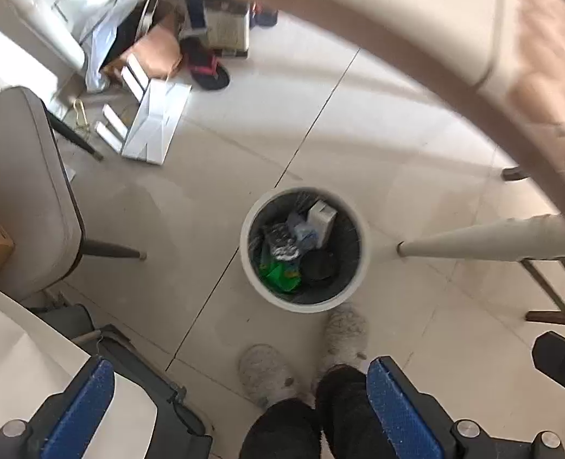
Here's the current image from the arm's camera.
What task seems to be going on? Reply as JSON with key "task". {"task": "possibly putting trash in a bin or picking it out"}
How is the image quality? A bit soft and blurry
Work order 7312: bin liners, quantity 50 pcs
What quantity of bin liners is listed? 50 pcs
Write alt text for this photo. A top-down view of a round bin on a tiled floor, with a person in fuzzy slippers standing beside it.
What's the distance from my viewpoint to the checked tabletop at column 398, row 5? 18.9 cm
